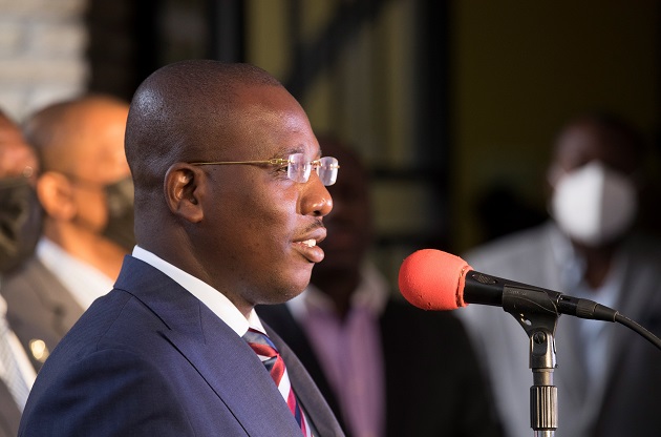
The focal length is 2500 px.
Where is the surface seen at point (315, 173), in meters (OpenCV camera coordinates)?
(-0.02, -0.07, 4.03)

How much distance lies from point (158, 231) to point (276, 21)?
27.7 ft

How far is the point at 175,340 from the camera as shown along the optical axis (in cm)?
370

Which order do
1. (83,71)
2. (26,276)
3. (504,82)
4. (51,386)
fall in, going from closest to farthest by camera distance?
1. (51,386)
2. (26,276)
3. (83,71)
4. (504,82)

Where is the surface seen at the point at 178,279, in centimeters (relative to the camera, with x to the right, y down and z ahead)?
(-24, 10, 389)

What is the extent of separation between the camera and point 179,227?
3906mm

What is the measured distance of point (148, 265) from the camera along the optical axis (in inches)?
153

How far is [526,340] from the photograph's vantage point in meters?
9.10

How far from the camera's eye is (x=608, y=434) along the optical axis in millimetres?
8711

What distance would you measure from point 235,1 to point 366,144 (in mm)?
2933

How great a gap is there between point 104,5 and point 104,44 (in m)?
0.15

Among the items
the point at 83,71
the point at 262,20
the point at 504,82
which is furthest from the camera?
the point at 504,82

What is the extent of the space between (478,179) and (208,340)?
33.7 feet

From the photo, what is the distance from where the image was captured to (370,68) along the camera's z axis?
13.7 m

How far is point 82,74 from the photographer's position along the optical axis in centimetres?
945

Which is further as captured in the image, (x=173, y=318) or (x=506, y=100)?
(x=506, y=100)

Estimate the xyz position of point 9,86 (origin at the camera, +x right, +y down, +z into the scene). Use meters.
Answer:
(-1.14, -0.47, 8.89)

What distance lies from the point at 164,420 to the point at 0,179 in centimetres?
249

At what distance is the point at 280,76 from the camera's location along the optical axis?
12.4m

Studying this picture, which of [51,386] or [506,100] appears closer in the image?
[51,386]

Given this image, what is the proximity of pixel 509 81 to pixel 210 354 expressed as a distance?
10.8m

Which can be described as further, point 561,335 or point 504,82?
point 504,82

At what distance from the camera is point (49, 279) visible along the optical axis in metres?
5.91
